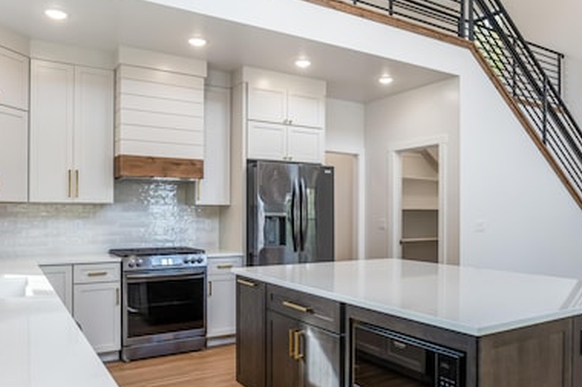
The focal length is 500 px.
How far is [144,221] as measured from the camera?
16.0 feet

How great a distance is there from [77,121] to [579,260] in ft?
19.5

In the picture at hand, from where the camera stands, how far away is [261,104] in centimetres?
497

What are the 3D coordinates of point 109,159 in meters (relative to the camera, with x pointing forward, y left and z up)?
(4.52, 1.61, 0.29)

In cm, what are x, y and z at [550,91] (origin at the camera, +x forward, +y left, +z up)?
(645, -341, 134)

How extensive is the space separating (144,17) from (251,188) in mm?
1769

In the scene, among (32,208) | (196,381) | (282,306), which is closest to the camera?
(282,306)

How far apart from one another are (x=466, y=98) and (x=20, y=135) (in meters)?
4.14

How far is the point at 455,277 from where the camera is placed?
8.92 ft

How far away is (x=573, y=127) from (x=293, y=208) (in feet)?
14.3

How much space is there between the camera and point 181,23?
3743 mm

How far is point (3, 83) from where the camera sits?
397 centimetres

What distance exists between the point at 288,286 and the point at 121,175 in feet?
7.69

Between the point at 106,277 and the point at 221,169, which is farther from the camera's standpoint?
the point at 221,169

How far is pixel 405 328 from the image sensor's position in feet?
6.34

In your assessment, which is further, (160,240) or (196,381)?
(160,240)

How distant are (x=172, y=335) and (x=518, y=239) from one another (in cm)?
389

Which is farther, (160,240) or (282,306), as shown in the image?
(160,240)

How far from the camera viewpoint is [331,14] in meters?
4.19

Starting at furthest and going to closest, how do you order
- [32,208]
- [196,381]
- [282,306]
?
[32,208], [196,381], [282,306]

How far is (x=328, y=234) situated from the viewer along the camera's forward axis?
16.6 ft

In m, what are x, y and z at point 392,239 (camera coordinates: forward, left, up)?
(5.88, -1.22, -0.55)

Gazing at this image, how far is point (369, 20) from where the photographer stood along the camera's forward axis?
174 inches
